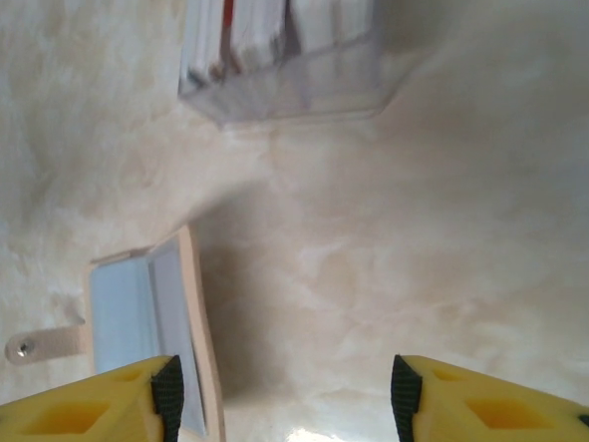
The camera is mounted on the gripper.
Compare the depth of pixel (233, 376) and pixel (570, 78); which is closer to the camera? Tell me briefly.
Comparing pixel (233, 376) and pixel (570, 78), the smaller distance from the camera belongs to pixel (570, 78).

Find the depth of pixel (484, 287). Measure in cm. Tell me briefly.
Relative to the camera, pixel (484, 287) sits at a depth of 14.6 centimeters.

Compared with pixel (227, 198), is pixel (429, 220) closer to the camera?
Yes.

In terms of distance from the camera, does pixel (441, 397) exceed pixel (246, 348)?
No.

